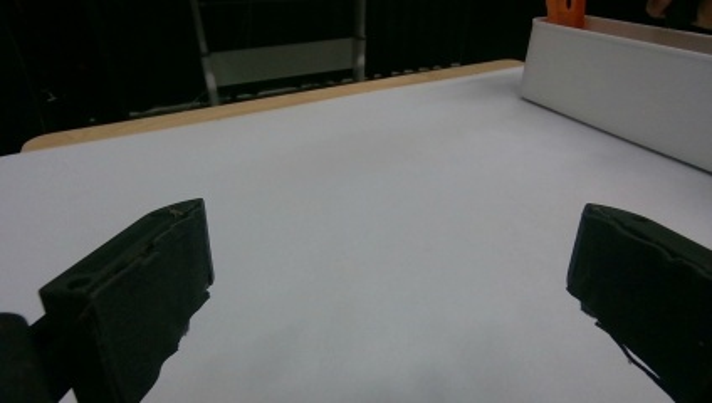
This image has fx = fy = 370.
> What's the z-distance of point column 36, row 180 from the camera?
Around 298 mm.
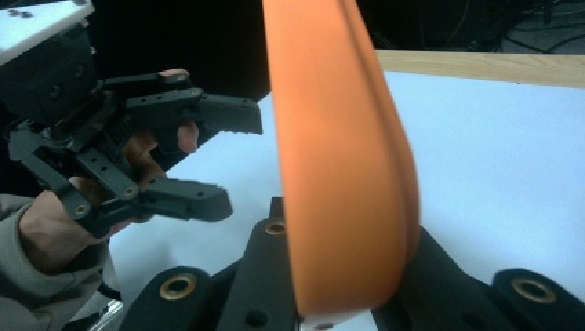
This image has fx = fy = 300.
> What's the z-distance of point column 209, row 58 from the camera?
Around 1128 mm.
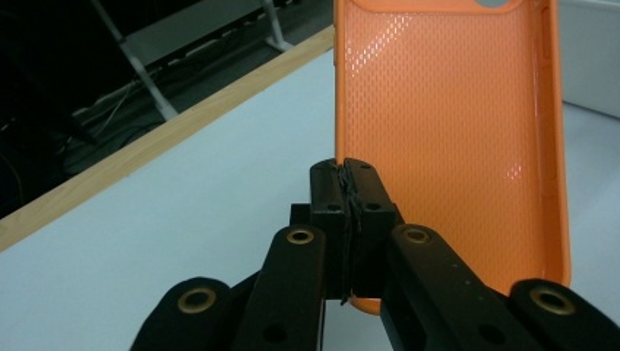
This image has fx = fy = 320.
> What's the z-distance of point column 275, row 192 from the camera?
Around 305 mm.
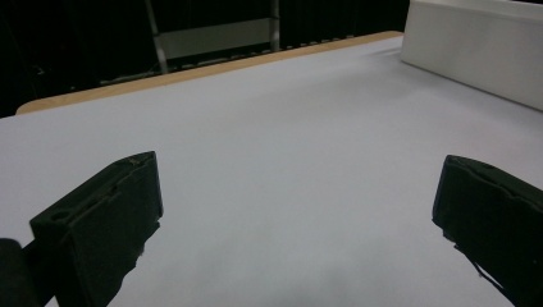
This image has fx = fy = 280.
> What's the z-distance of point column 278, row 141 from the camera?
Around 286 mm.
